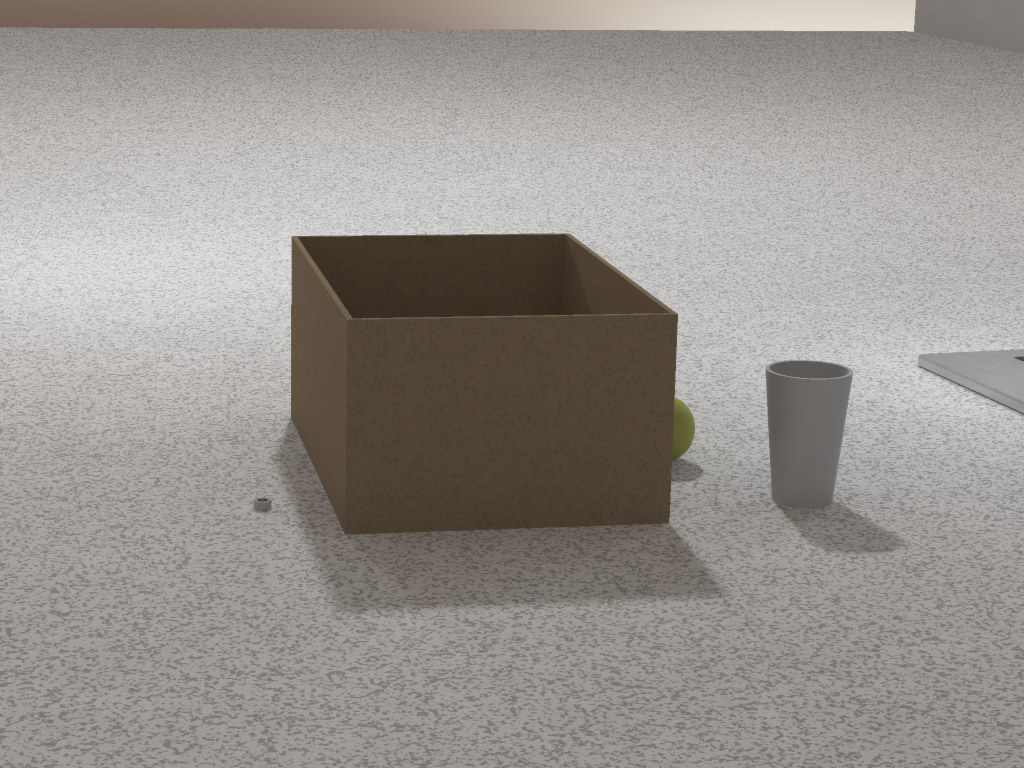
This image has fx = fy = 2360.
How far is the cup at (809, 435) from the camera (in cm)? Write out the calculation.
Actual size ≈ 12.5 cm
Edge pixels: (809, 360), (809, 507)
Size in pixels = 507 − 360 = 147 px
Distance from the camera = focal length × actual size ÷ size in pixels = 2360 × 12.5 ÷ 147 = 200.7 cm
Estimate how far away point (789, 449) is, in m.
1.920
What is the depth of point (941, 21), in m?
6.706
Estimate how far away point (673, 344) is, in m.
1.846
